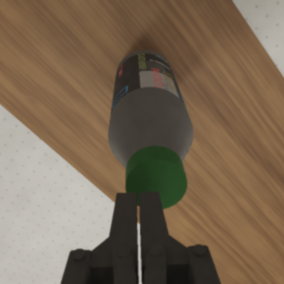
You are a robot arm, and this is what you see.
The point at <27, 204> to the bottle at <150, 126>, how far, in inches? 9.9 inches
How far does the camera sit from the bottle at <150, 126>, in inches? 7.0 inches
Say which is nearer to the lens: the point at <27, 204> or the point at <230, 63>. the point at <230, 63>
